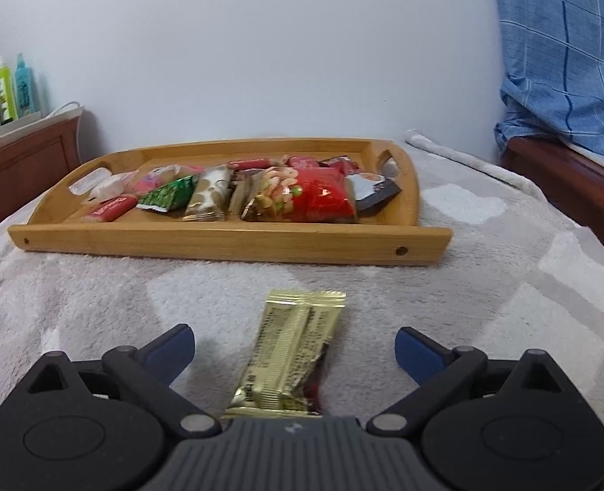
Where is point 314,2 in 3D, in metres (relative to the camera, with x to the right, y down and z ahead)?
(0.028, -0.474, 0.515)

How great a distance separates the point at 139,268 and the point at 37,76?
2.793ft

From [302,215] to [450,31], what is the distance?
0.58 meters

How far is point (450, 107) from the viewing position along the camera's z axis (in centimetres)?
59.8

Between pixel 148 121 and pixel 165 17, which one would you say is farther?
pixel 148 121

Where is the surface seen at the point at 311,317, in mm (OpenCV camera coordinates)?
(5, 35, 157)

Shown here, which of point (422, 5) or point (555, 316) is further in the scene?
point (422, 5)

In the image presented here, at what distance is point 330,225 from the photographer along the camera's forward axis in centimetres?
20.0

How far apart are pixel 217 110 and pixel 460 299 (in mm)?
627

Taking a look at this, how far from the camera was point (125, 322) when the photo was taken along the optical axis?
0.568 ft

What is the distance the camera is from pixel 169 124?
66.4cm

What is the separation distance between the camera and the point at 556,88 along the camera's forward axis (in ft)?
1.49

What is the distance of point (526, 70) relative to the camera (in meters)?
0.46

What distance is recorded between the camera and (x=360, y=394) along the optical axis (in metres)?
0.14

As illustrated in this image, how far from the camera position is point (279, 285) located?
198mm

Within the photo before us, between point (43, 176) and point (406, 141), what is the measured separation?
73.6 cm

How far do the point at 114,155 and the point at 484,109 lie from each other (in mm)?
699

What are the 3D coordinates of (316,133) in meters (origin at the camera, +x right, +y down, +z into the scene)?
(0.031, -0.234, 0.659)

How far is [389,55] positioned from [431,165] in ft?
0.99

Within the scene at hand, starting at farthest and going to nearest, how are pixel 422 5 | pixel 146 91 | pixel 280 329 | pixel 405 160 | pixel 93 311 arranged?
1. pixel 146 91
2. pixel 422 5
3. pixel 405 160
4. pixel 93 311
5. pixel 280 329

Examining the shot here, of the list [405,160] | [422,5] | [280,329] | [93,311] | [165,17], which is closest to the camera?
[280,329]

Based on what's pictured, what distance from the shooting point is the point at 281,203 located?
0.22 meters
